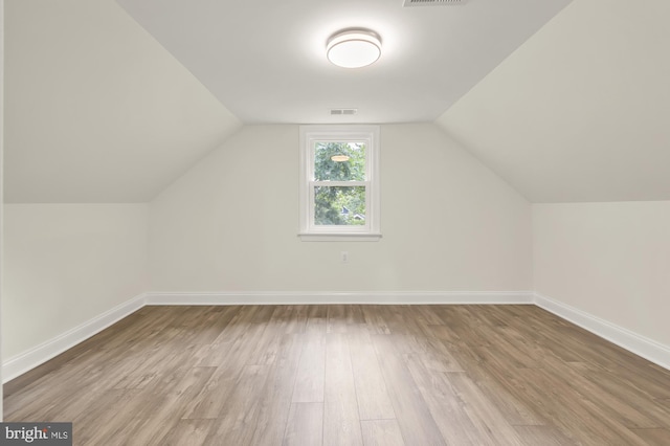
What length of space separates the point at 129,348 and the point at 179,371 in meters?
0.72

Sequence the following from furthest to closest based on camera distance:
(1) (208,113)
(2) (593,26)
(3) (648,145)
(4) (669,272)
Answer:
(1) (208,113) → (4) (669,272) → (3) (648,145) → (2) (593,26)

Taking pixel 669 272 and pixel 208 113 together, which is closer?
pixel 669 272

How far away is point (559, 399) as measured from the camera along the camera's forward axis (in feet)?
6.92

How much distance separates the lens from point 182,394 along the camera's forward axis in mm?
2191

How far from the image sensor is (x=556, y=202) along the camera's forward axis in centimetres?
367

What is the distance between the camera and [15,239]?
2424mm

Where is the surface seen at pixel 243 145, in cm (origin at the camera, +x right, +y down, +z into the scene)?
(-111, -95, 416)

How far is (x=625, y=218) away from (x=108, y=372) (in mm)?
4254

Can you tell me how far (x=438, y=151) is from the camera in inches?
163

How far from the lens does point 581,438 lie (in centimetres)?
177

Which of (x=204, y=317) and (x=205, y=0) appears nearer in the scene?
(x=205, y=0)

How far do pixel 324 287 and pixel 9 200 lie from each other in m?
2.95

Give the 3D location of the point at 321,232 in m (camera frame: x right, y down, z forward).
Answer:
(-0.16, 0.12, 4.19)

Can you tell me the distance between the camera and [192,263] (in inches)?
163

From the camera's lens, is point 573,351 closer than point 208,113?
Yes

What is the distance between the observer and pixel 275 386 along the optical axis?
2.27 meters

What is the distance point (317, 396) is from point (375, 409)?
0.38 metres

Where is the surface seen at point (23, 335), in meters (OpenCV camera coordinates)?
(-2.25, 0.81, 2.47)

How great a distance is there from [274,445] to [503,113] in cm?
296

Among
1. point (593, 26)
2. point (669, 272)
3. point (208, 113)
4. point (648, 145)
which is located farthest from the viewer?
point (208, 113)

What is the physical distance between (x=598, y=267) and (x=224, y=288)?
3.93 metres

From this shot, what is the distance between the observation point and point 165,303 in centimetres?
412
